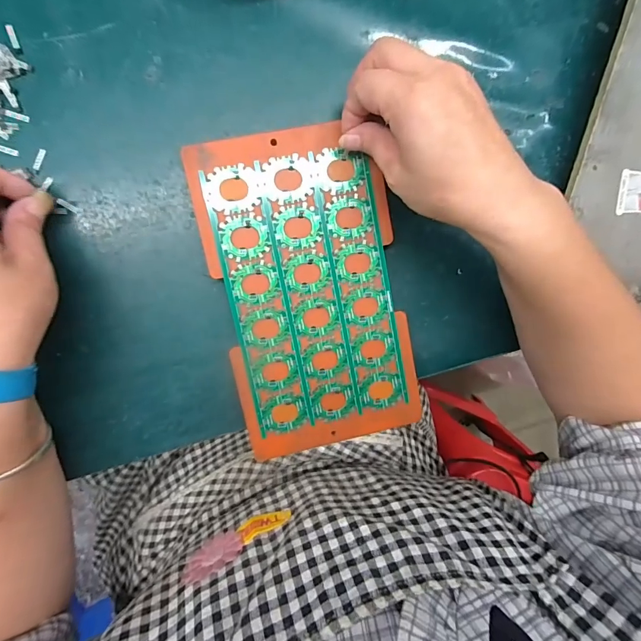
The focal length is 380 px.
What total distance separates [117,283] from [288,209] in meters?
0.139

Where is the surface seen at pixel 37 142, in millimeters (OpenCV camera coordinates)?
(-197, -124, 262)

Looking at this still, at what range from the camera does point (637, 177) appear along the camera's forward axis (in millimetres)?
296

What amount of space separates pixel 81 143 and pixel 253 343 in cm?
18.6

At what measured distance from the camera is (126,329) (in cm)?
28.6

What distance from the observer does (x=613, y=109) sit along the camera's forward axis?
11.10 inches

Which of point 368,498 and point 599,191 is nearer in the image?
point 368,498

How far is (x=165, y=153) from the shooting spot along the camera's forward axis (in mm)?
275

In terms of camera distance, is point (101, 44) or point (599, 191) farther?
point (599, 191)

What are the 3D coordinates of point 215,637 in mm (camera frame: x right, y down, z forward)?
(-54, 161, 191)

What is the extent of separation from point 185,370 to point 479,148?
250 millimetres

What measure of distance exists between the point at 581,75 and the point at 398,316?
24.6 centimetres

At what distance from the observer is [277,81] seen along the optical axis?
280 millimetres

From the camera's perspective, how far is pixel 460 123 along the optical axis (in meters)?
0.199

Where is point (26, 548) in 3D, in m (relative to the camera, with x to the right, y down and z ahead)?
(-0.195, 0.151, 0.249)

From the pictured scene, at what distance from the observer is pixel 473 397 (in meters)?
1.126

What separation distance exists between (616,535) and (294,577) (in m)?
0.181

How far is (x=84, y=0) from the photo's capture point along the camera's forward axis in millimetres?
257

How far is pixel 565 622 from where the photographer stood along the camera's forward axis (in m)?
0.182

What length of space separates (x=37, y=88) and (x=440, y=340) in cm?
35.1

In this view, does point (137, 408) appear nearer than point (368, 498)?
No
